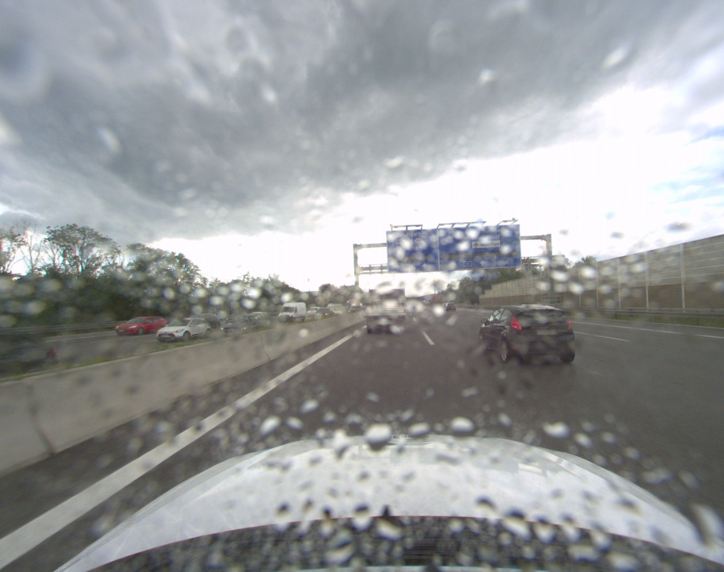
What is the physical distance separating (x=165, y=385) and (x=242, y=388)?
3.94 feet

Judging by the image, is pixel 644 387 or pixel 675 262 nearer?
pixel 644 387

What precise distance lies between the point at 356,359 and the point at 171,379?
189 inches

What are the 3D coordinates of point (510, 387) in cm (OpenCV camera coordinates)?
(276, 184, 620)

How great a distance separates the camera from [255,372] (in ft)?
27.2

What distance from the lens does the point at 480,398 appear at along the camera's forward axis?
5519mm

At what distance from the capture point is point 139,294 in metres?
74.8

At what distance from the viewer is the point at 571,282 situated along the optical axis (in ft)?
142

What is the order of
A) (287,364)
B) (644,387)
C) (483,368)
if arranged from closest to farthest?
(644,387) < (483,368) < (287,364)

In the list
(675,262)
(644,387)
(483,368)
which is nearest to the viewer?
(644,387)

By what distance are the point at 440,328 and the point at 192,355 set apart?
54.6 ft

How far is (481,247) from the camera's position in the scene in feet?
145

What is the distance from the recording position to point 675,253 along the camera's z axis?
84.4 ft

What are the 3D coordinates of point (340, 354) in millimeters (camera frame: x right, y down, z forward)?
(-586, 2081, 10869)

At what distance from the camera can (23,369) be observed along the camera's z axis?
700cm

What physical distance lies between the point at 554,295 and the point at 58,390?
4912 centimetres

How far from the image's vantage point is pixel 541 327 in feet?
22.2

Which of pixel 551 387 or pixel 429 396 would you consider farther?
pixel 551 387

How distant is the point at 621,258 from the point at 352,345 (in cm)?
3263

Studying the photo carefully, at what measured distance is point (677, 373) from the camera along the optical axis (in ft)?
22.0

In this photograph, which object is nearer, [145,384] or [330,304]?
[145,384]

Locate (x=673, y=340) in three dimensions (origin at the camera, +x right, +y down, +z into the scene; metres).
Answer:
(11.50, 1.98, 11.93)

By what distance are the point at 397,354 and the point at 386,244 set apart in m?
35.9
